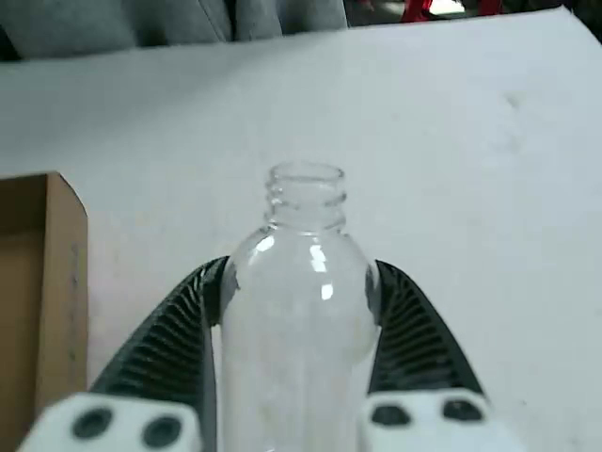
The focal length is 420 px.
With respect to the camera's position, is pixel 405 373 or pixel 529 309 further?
pixel 529 309

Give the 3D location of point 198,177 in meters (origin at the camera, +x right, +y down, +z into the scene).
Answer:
(-0.093, -0.041, 0.353)

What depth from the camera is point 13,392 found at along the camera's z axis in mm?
245

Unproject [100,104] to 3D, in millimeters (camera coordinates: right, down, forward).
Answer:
(-199, -116, 405)

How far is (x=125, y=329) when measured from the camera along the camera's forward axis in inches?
10.75

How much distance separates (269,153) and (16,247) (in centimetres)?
20.3

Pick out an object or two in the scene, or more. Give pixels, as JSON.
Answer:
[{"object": "clear bottle", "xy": [302, 234]}]

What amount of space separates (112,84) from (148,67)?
4.0 centimetres

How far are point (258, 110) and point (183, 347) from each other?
1.128ft

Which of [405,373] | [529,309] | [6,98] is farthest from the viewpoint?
[6,98]

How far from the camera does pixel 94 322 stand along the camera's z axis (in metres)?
0.273

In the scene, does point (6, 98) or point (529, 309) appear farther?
point (6, 98)

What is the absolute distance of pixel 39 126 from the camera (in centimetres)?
38.4

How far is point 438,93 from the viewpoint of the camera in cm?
43.0

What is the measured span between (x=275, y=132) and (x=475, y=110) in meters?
0.196

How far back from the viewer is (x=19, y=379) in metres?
0.249

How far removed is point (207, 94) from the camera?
1.383 feet

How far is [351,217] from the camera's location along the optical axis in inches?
13.15
